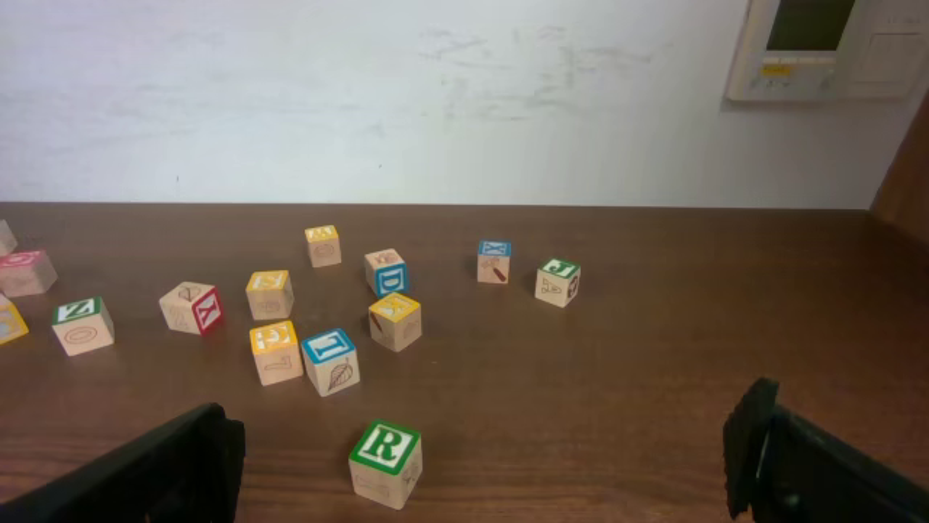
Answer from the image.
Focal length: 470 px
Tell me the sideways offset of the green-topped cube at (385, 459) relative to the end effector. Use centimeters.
Left: 4.1cm.
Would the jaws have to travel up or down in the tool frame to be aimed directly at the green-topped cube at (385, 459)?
Down.
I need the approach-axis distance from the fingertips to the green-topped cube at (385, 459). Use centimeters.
Roughly 11.1cm.
